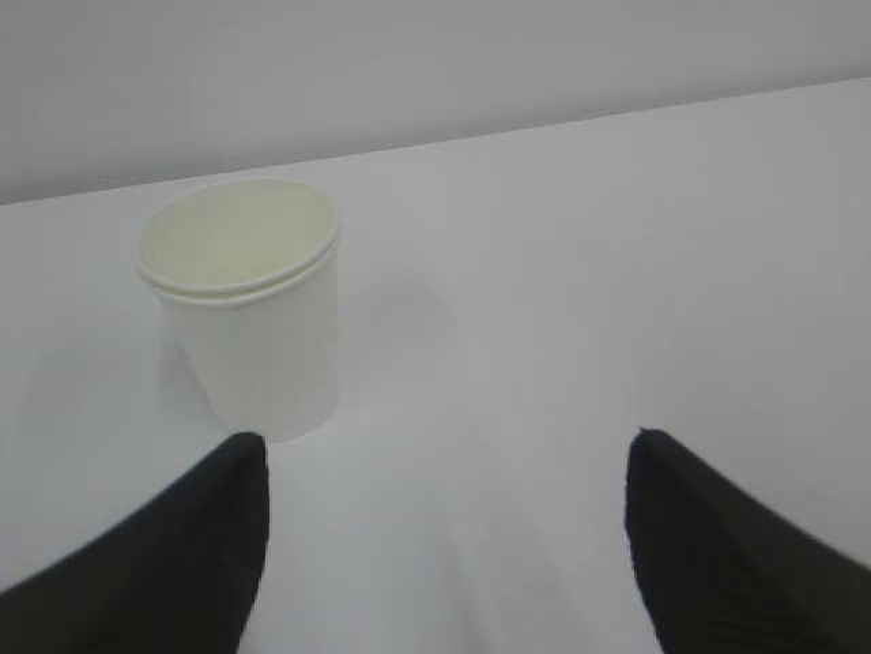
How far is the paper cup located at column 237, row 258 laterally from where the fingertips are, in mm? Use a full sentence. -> Taken left-right from the claw, the paper cup located at column 237, row 258 is located 84mm left.
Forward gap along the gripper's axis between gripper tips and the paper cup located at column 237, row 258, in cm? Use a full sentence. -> Ignoring sideways offset, the paper cup located at column 237, row 258 is ahead of the fingertips along the gripper's axis by 16.1cm.
